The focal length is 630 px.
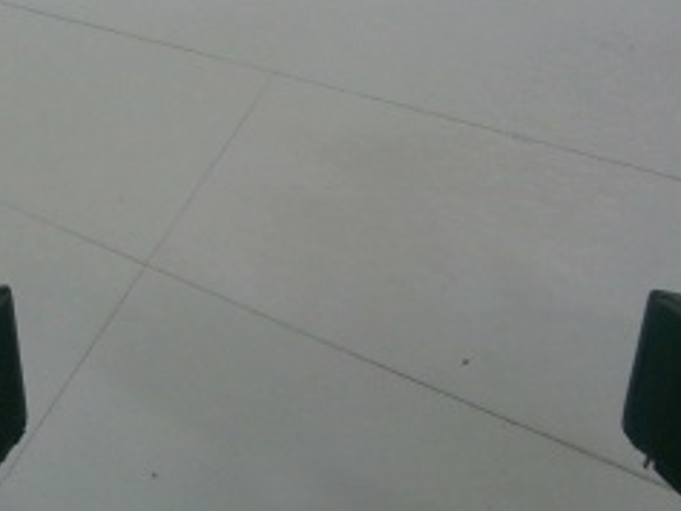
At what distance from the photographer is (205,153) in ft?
0.742

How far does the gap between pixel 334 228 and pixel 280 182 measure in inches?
1.08

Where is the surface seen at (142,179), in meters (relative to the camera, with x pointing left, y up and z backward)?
(0.073, 0.028, -0.222)

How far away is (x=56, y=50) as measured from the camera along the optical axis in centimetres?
26.2

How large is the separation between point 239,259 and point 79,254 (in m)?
0.058

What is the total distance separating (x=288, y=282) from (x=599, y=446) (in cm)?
9.7

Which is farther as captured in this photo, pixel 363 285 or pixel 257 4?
pixel 257 4

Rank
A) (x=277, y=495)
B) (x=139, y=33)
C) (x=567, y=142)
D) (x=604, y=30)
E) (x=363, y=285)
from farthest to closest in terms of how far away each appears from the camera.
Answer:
(x=139, y=33) → (x=604, y=30) → (x=567, y=142) → (x=363, y=285) → (x=277, y=495)

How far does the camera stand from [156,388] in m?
0.183

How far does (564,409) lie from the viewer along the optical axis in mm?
173

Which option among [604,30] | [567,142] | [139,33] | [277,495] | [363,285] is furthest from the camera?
[139,33]

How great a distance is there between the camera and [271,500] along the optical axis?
0.165m

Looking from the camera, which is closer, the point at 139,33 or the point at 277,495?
the point at 277,495

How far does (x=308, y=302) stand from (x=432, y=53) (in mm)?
111

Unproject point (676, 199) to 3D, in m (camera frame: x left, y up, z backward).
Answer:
(-0.101, 0.017, -0.203)

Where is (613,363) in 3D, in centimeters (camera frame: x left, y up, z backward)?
(-7.3, -3.0, -17.9)

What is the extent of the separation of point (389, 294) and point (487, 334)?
1.20 inches

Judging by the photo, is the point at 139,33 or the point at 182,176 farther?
the point at 139,33

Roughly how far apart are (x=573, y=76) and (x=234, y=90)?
0.399ft

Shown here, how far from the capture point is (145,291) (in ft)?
0.654

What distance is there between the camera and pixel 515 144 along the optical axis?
21.7 centimetres

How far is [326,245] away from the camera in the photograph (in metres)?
0.203

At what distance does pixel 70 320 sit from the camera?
19.6 cm
